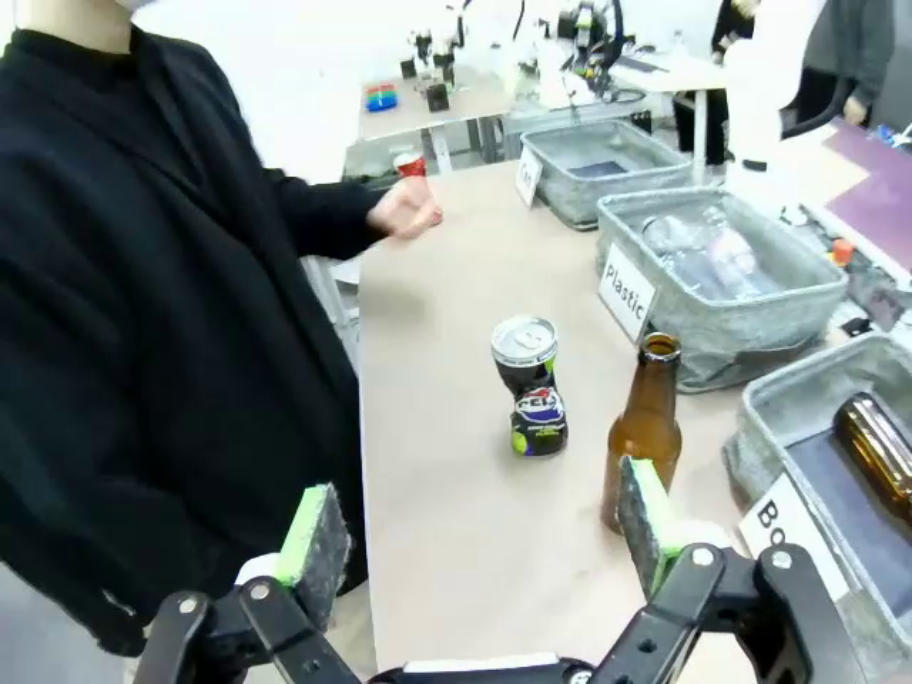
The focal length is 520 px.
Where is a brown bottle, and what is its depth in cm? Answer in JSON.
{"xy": [644, 433], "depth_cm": 32.4}
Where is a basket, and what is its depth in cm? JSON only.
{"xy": [593, 160], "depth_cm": 97.3}
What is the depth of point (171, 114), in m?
0.354
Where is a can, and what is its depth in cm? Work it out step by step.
Pixel: (523, 341)
Edge pixels: (515, 316), (539, 388)
Span in pixels = √((539 - 515)² + (388 - 316)²) = 76 px
True span ≈ 6.4 cm
Depth = focal length · true span / span in pixels = 520 · 6.4 / 76 = 43.8 cm
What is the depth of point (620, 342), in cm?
58.0
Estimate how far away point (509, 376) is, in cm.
41.7
